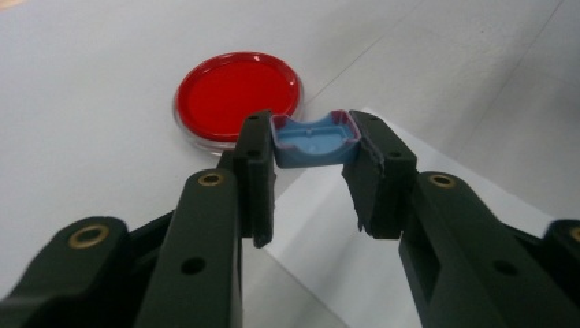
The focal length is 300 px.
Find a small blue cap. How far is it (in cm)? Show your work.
Location: (315, 140)
Endpoints: (315, 122), (319, 166)
Apparent span = √((319 − 315)² + (166 − 122)²) = 44 px
Real span ≈ 1.2 cm
Distance from the camera = focal length × real span ÷ apparent span = 300 × 1.2 ÷ 44 = 8.2 cm
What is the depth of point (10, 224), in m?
0.15
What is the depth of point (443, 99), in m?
0.19
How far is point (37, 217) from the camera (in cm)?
15.4
